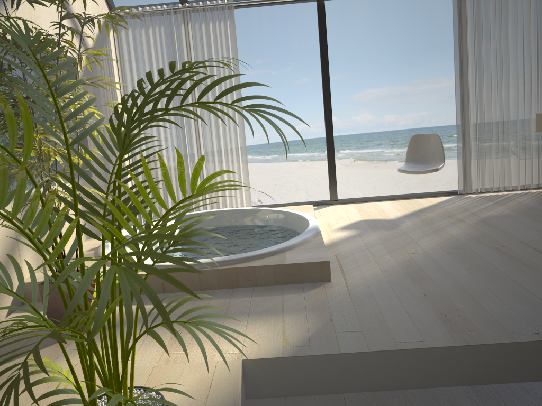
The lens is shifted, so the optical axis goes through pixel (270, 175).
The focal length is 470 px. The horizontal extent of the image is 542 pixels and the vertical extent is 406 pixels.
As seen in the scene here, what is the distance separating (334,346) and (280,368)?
24cm

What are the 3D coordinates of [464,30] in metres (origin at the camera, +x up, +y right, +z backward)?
(1.38, 1.86, -4.49)

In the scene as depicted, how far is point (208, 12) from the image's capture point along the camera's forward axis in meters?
4.51

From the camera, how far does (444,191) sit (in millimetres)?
4840

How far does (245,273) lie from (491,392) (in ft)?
4.46

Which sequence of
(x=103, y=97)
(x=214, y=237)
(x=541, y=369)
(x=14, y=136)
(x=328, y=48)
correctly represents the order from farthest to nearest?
(x=328, y=48)
(x=103, y=97)
(x=214, y=237)
(x=541, y=369)
(x=14, y=136)

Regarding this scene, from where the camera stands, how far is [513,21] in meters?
4.46

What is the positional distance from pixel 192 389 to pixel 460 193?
12.3 feet

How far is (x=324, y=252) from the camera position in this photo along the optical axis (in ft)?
9.31

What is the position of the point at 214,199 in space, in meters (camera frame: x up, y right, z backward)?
(-0.25, -0.58, -4.77)

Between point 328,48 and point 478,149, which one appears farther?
point 328,48

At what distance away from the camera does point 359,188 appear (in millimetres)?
15116

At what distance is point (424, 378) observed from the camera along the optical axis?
1.89m

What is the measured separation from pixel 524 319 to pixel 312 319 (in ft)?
3.05

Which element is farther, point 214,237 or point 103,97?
point 103,97

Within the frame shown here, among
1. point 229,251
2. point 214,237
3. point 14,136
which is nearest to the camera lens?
point 14,136

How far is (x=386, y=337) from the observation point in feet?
6.55

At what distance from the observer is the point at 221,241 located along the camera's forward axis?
3697 mm

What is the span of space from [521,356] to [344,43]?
13610 millimetres

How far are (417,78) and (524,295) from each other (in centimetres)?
1293

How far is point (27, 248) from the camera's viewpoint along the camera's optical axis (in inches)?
113

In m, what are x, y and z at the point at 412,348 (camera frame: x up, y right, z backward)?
(-0.70, 0.57, -1.89)

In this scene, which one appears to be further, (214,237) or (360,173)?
(360,173)
